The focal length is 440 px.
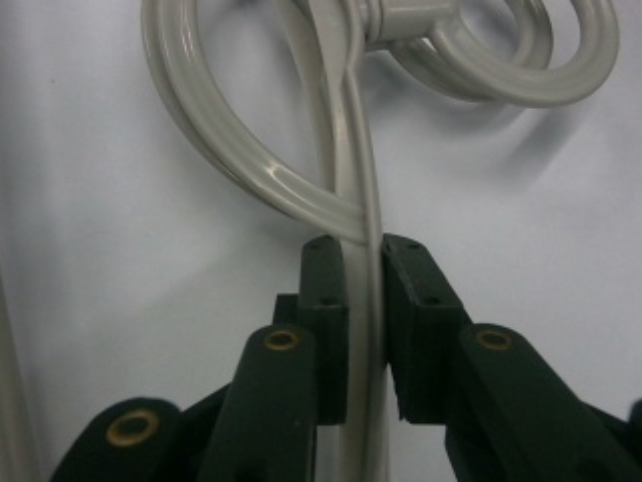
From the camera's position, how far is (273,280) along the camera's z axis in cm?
12.4

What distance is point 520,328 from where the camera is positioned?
131 millimetres

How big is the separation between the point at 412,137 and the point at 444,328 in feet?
0.282

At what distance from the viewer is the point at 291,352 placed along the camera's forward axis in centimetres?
6.5

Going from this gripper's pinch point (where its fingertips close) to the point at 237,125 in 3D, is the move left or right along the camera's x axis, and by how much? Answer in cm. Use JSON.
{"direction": "left", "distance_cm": 2.9}

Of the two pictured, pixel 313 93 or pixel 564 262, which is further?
pixel 564 262

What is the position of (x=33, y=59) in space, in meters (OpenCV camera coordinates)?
(-0.087, -0.055, 0.132)

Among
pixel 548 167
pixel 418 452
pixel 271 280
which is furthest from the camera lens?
pixel 548 167

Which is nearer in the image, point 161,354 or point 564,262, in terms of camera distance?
point 161,354

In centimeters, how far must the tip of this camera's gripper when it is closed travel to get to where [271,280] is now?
2.7

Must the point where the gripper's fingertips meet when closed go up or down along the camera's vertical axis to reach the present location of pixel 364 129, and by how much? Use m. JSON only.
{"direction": "up", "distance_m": 0.033}

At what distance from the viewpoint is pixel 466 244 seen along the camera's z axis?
0.446 feet

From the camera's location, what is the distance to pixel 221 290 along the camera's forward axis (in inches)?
4.78

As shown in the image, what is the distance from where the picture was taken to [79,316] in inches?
4.50

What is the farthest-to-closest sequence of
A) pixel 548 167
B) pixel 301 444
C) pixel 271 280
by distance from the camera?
pixel 548 167 → pixel 271 280 → pixel 301 444

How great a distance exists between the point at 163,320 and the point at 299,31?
85 mm

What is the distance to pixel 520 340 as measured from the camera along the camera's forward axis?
68 millimetres

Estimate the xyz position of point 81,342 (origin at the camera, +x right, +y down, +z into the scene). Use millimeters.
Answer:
(-62, 26, 113)

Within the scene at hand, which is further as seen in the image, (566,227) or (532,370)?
(566,227)

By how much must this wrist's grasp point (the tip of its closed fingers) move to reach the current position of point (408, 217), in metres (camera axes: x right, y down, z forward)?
(0.016, -0.015, 0.022)

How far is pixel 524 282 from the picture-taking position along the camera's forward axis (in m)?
0.135

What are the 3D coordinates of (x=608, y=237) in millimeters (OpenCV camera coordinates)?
(96, -1, 144)

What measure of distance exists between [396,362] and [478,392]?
24mm

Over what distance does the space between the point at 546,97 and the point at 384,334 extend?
7.7 centimetres

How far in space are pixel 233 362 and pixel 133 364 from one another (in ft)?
0.084

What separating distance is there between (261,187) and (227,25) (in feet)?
0.266

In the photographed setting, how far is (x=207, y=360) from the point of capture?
0.116 m
